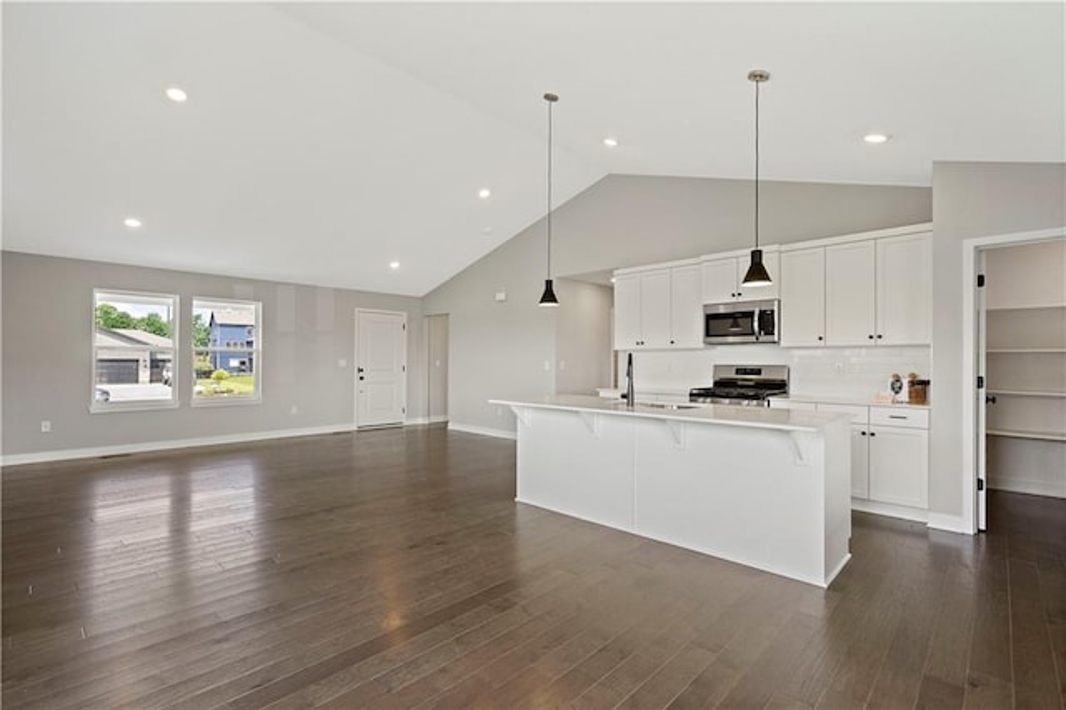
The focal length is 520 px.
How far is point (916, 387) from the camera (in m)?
4.191
